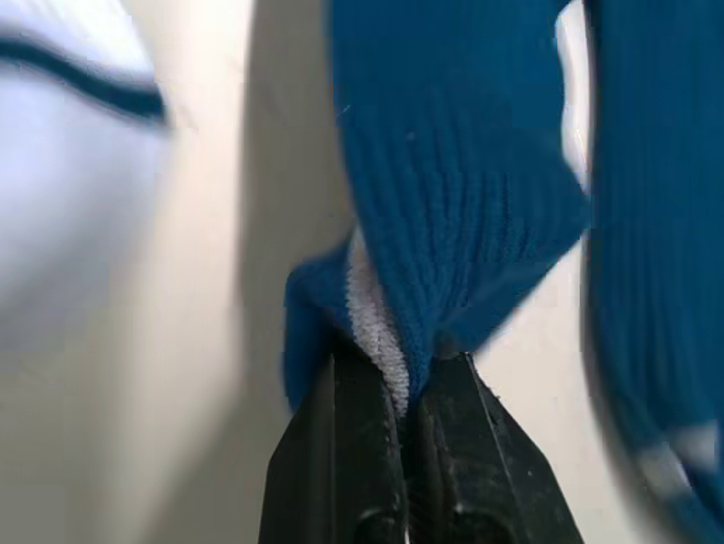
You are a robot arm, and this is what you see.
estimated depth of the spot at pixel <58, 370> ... 8.2 centimetres
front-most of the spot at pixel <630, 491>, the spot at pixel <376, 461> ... The spot at pixel <376, 461>
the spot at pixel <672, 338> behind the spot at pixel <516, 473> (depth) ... 7.8 centimetres
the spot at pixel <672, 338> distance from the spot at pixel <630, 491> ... 3.9 centimetres
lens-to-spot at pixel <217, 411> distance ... 9.1 centimetres
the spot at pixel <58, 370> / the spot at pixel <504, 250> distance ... 7.4 centimetres
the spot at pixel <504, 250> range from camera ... 9.2 centimetres
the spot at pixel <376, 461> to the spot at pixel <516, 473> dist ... 1.7 centimetres
